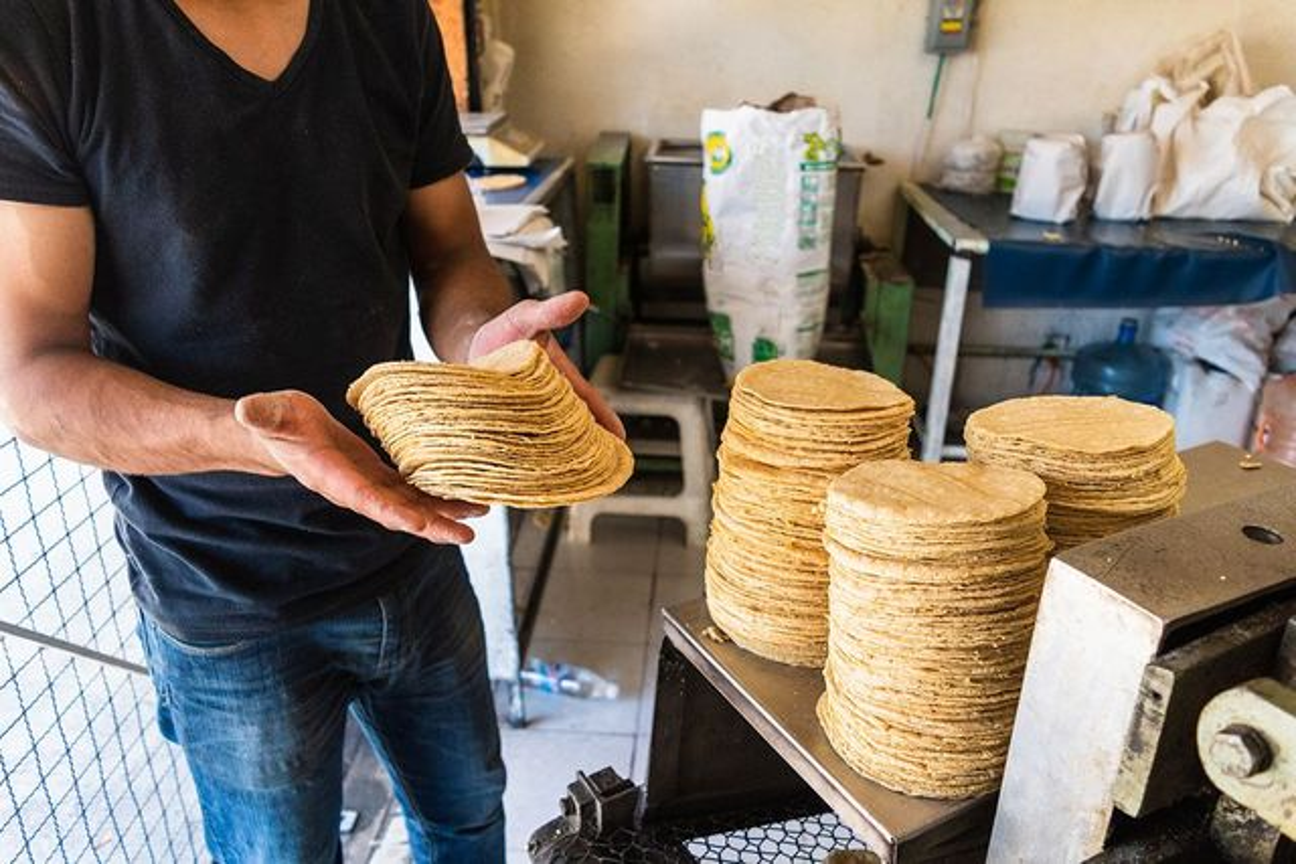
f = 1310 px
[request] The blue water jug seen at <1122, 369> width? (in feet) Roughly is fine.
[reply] Approx. 1 ft.
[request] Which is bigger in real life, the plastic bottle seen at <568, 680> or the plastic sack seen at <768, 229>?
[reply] The plastic sack.
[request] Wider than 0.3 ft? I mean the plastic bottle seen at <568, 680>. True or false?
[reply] False.
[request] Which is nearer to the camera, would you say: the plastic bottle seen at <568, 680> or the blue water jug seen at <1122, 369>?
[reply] The plastic bottle.
